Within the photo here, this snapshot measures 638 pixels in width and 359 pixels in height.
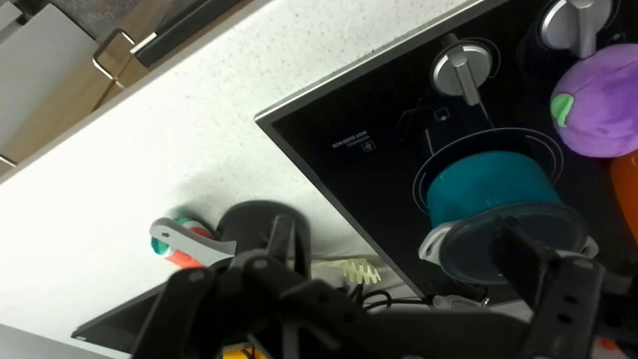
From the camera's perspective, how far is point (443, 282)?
1.820 ft

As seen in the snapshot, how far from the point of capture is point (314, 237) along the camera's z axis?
1.526 feet

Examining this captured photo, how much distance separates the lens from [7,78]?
972 mm

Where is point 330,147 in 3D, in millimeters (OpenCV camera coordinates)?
(9, -30, 343)

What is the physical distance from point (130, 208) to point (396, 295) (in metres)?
0.414

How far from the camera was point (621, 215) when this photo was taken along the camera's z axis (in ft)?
1.396

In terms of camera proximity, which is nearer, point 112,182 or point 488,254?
point 488,254

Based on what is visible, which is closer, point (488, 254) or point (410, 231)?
point (488, 254)

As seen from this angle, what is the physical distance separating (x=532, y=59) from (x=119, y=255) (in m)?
0.515

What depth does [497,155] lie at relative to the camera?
1.058ft

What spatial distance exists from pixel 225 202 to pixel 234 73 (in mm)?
168

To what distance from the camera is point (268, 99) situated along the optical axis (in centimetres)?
30.3

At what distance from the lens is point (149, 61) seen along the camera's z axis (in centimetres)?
41.8

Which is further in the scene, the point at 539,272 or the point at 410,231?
the point at 410,231

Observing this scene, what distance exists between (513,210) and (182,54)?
0.905ft

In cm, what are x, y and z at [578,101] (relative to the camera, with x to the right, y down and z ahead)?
(17.1, -5.2, 24.2)

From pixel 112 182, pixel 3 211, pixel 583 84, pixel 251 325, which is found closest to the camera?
pixel 251 325

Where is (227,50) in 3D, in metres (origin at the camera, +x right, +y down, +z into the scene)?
(-0.069, -0.095, 0.269)

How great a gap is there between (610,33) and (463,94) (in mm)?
99

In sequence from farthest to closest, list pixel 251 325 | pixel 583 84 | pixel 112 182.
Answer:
pixel 112 182
pixel 583 84
pixel 251 325

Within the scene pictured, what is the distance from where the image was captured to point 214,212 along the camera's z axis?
420 millimetres

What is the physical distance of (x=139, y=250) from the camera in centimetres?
48.2

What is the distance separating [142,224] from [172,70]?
0.229m
